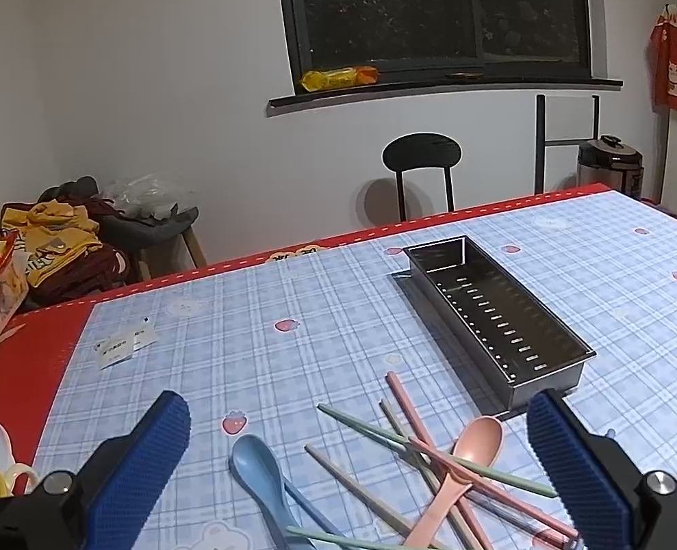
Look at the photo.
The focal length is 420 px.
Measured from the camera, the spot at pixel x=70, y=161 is 1.143 m away.
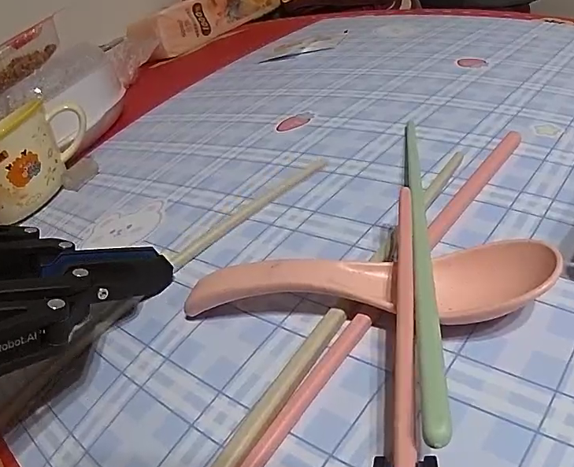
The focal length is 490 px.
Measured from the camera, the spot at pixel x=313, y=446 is 0.136 m away.
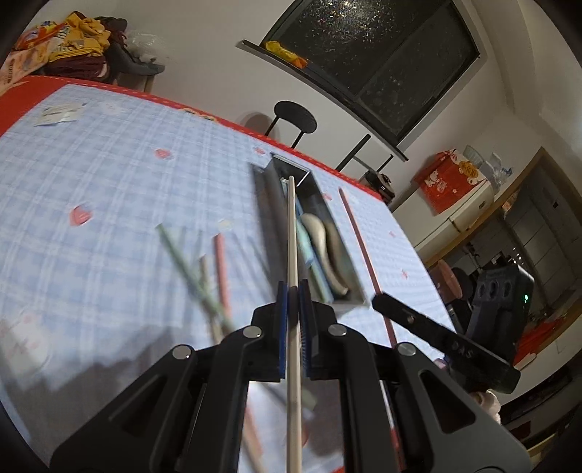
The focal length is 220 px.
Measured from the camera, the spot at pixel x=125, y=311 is 0.133 m away.
